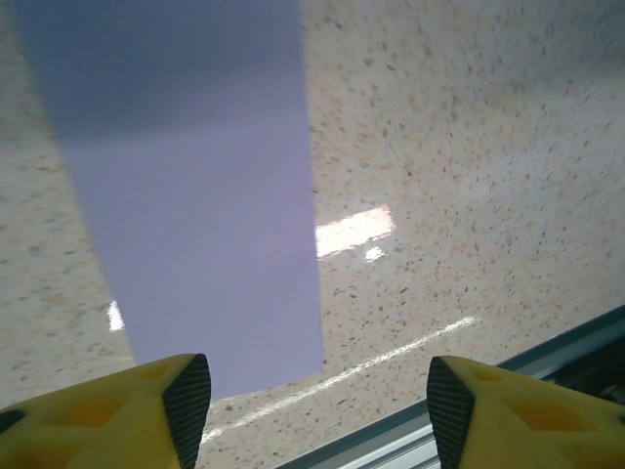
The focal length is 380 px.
I'm trying to tell which is farther from the camera, pixel (x=468, y=370) or pixel (x=39, y=68). pixel (x=39, y=68)
What's the distance between pixel (x=351, y=180) and the paper at (x=195, y=176)? 76 mm
Give me the range from the camera to the paper at (x=195, y=176). 169 mm
Say the depth of pixel (x=351, y=180). 195 mm
Could you estimate how far pixel (x=339, y=234) is from the camera? 204 mm
Estimate how far from the lens pixel (x=194, y=90) is. 157 mm
What is the depth value of pixel (x=77, y=197)? 157 mm
